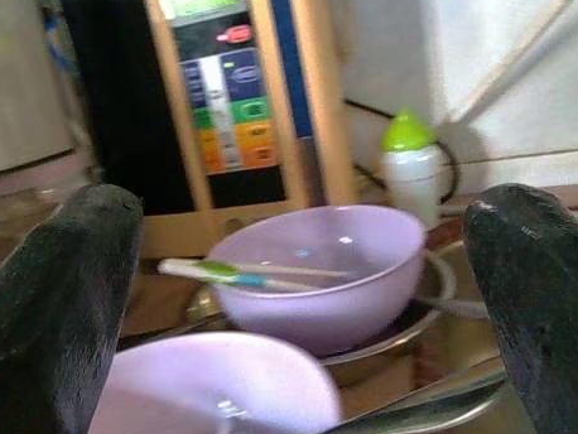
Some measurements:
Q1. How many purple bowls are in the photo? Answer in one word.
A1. Two

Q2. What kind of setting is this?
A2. It looks like a cluttered kitchen counter against a tiled wall.

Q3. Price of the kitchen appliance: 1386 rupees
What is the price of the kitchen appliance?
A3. The kitchen appliance costs 1386 rupees.

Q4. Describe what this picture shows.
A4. Between two dark gripper fingers, light purple bowls sit among metal dishes, with a white bottle with a green top and a black appliance with colourful buttons behind them.

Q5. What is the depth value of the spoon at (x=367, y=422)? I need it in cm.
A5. 16.0 cm.

